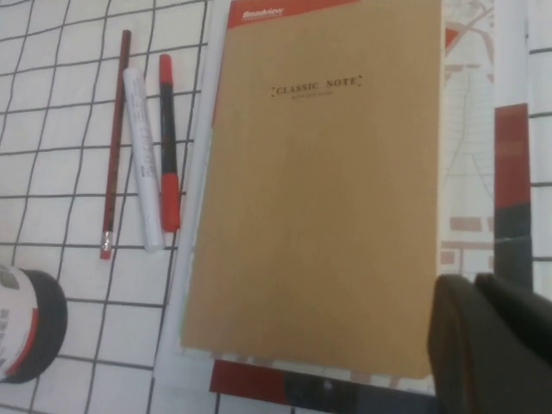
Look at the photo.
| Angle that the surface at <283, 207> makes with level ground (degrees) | 1 |
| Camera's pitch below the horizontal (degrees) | 61 |
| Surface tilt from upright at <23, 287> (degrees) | 0 |
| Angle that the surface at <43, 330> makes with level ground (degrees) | 83 |
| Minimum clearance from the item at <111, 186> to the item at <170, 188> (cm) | 3.4 |
